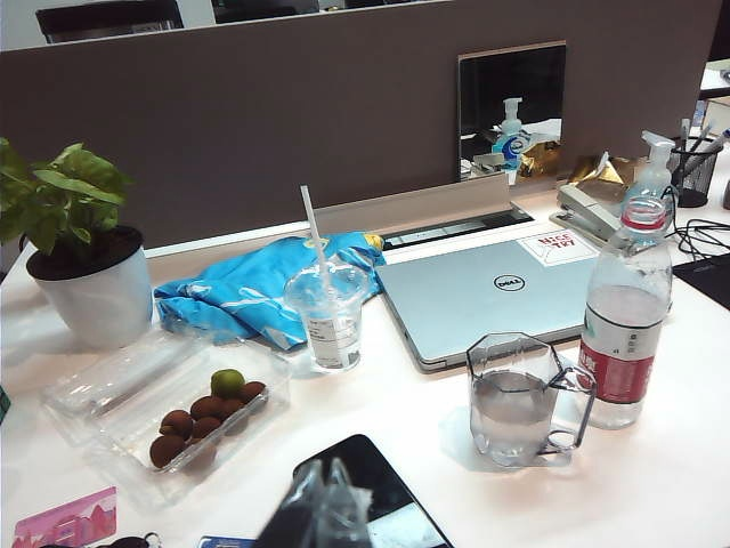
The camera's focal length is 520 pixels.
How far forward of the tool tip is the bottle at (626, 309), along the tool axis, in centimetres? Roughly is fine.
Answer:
31 cm
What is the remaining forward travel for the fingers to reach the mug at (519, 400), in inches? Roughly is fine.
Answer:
10 in
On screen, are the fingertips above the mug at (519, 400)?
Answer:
no
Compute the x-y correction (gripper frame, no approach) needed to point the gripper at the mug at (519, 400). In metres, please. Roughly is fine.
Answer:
right by 0.12 m / down by 0.22 m
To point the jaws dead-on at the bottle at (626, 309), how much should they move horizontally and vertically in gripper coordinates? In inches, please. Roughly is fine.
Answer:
right by 9 in / down by 6 in
